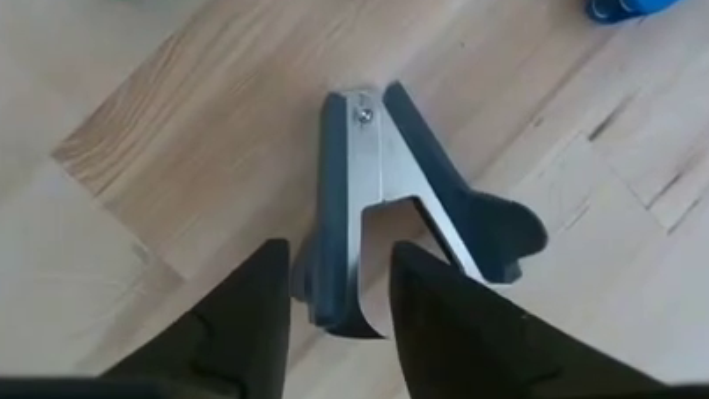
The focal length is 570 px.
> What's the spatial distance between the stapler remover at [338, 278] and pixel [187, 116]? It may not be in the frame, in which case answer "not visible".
5.2 cm
